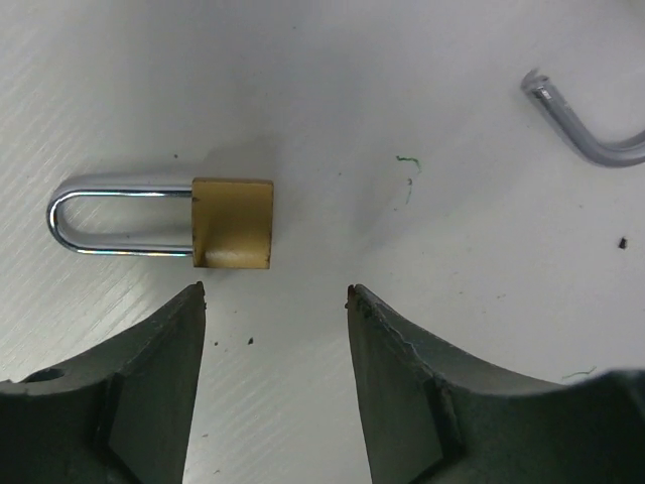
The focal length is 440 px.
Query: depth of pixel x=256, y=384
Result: 17.5 centimetres
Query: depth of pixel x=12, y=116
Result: 12.4 centimetres
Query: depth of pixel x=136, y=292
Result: 15.1 centimetres
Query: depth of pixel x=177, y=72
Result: 13.1 centimetres
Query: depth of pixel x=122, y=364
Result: 7.8 centimetres
